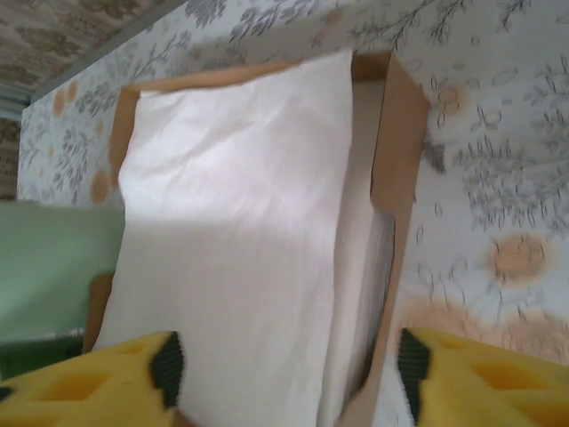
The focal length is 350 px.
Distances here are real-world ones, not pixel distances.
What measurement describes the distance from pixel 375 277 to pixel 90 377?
11.8cm

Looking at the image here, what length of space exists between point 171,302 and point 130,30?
32.3 centimetres

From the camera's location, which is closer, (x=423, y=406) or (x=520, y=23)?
(x=423, y=406)

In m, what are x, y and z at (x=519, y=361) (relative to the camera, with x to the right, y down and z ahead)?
(0.047, 0.030, 0.070)

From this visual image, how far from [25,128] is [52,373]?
62.7cm

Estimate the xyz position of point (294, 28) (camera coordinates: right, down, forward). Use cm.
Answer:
(0.5, -12.6, 23.5)

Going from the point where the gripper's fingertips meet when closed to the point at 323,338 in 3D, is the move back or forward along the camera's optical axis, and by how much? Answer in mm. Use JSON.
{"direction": "forward", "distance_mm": 52}

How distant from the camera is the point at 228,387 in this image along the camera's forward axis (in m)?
0.184

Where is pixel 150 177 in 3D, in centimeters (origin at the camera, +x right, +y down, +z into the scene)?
(-9.6, -2.5, 24.3)

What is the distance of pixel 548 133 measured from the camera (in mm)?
148

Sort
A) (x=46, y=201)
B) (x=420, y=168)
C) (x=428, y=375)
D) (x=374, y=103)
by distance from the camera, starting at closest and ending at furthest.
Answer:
(x=428, y=375), (x=374, y=103), (x=420, y=168), (x=46, y=201)

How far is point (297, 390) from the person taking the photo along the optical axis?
153 mm

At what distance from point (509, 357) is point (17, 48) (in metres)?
0.622

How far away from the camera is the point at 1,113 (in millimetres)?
584

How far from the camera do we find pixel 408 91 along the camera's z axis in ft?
0.496

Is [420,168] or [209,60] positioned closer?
[420,168]

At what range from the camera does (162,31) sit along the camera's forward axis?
1.090ft

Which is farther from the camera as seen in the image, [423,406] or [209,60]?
[209,60]

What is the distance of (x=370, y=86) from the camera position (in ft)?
0.493

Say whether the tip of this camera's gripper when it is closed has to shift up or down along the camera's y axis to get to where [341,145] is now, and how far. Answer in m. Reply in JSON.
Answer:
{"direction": "up", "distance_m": 0.063}

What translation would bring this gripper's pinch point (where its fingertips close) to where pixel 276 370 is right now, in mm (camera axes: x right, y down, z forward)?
(-6, 39, 71)

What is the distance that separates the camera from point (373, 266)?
0.153 metres

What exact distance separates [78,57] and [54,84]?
2.58 inches

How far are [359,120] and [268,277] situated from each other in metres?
0.087

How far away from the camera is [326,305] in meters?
0.144

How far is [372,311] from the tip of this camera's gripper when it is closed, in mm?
77

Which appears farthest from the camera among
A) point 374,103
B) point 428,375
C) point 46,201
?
point 46,201
